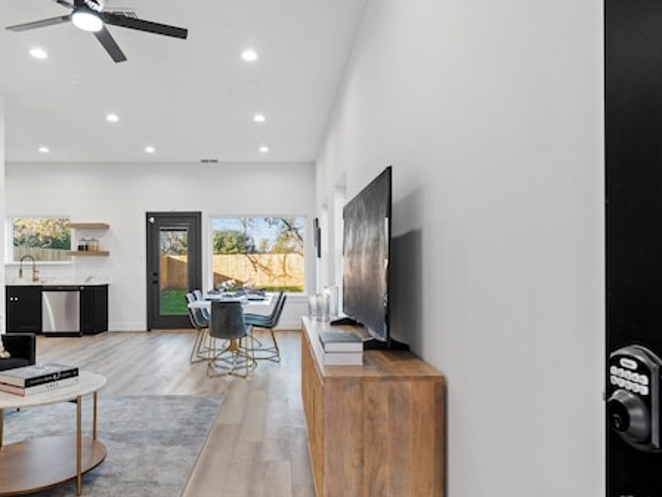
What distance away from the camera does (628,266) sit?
587 millimetres

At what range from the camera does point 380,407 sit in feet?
5.88

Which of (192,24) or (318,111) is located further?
(318,111)

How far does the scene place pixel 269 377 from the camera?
4.87 meters

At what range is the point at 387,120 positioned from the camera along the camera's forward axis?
2877 millimetres

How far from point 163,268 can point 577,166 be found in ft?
26.7

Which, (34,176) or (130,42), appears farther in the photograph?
(34,176)

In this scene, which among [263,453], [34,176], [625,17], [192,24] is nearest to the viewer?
[625,17]

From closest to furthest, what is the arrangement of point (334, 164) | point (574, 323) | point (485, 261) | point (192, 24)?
point (574, 323) → point (485, 261) → point (192, 24) → point (334, 164)

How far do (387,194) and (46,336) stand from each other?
25.2ft

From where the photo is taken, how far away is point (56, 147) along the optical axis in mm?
7228

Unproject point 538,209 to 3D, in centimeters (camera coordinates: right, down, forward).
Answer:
(52, -10, 123)

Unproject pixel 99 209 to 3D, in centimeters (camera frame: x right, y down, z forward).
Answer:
(-427, -72, 826)

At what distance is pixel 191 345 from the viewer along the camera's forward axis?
680cm

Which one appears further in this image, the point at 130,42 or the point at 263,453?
the point at 130,42

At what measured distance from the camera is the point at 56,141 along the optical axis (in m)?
6.89

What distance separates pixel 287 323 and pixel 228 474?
18.9 ft

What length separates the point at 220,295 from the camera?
6127mm

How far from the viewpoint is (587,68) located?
3.47ft

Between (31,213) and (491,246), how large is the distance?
9005 millimetres

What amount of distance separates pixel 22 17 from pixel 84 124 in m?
2.88

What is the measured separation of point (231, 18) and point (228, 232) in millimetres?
5271

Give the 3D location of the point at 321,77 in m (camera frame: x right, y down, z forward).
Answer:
(-0.11, -1.75, 4.82)
